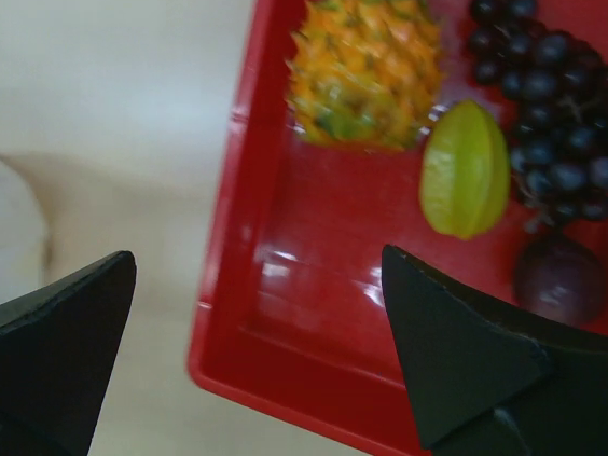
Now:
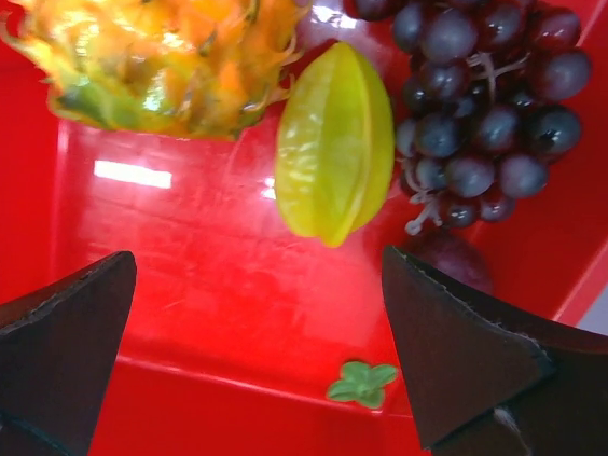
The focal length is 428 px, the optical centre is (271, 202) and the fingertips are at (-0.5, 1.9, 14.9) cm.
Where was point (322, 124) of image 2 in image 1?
[456, 148]
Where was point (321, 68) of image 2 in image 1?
[454, 113]
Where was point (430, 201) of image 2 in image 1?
[542, 206]
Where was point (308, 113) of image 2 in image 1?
[446, 142]
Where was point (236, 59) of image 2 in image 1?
[409, 97]
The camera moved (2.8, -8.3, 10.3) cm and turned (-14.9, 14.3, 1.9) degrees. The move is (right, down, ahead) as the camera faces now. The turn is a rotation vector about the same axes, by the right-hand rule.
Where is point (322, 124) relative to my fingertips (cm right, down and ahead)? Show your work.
Match in image 1: (456, 148)
Lens distortion: small
Corrected for the turn = (456, 148) rotated by (14.9, -14.3, -1.9) degrees = (343, 32)
Shift in y = 32 - 124 = -92 px
Pixels from centre = 32 - 202 = -170 px
Depth = (focal length × move down - pixels from centre × move ahead) / shift = (428 × (-8.3) - (-170) × 10.3) / (-92) = (-3552.4 - (-1751)) / (-92) = -1801.4 / (-92) = 19.6 cm
Right of the camera = (x - centre x) × depth / focal length = (322 - 271) × 19.6 / 428 = 2.3 cm
Down from the camera = (y - centre y) × depth / focal length = (124 - 202) × 19.6 / 428 = -3.6 cm
From the fingertips = (right, down, depth) - fingertips = (2.3, -3.6, 19.6) - (-0.5, 1.9, 14.9) = (2.8, -5.5, 4.7) cm
Would the fingertips close on that exact spot? no
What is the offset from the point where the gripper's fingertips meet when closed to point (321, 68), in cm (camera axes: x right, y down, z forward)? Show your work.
Match in image 1: (454, 113)
Lens distortion: small
Corrected for the turn = (454, 113) rotated by (14.9, -14.3, -1.9) degrees = (343, -6)
Shift in y = -6 - 68 = -74 px
Pixels from centre = -6 - 202 = -208 px
Depth = (focal length × move down - pixels from centre × move ahead) / shift = (428 × (-8.3) - (-208) × 10.3) / (-74) = (-3552.4 - (-2142.4)) / (-74) = -1410 / (-74) = 19.1 cm
Right of the camera = (x - centre x) × depth / focal length = (321 - 271) × 19.1 / 428 = 2.2 cm
Down from the camera = (y - centre y) × depth / focal length = (68 - 202) × 19.1 / 428 = -6.0 cm
From the fingertips = (right, down, depth) - fingertips = (2.2, -6.0, 19.1) - (-0.5, 1.9, 14.9) = (2.7, -7.9, 4.2) cm
Would the fingertips close on that exact spot? no
